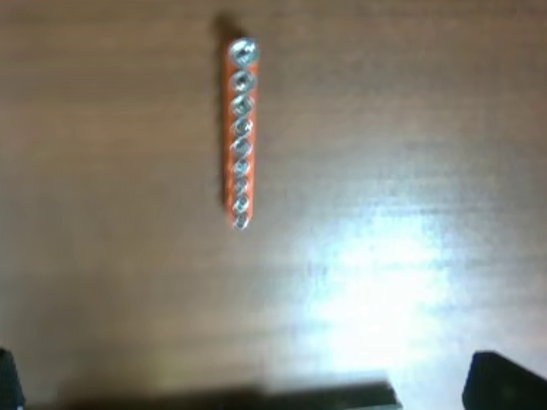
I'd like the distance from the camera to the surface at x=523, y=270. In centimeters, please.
38.7 centimeters
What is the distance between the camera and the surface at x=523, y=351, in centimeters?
42.0 centimeters
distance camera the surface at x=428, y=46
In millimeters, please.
307 millimeters
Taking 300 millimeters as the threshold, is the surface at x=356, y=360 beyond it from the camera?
yes
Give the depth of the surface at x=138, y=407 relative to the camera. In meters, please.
0.378 meters
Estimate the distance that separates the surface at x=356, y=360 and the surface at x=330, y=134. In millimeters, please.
196 millimeters
